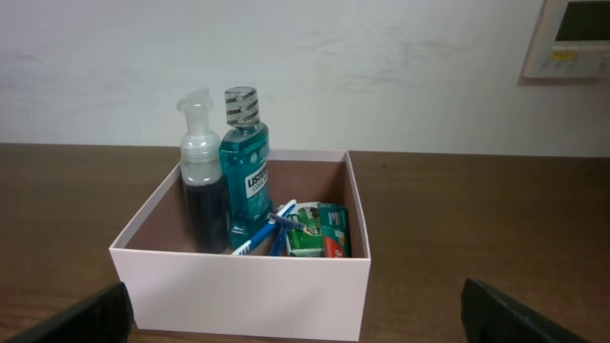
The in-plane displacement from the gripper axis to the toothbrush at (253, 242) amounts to 3.8 centimeters left and 13.5 centimeters down.
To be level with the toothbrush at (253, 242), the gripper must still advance 22.0 centimeters.
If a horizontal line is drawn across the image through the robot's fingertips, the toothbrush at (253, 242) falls above it.
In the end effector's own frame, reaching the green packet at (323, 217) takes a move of 3.7 centimeters right, 11.5 centimeters down and 23.9 centimeters forward.
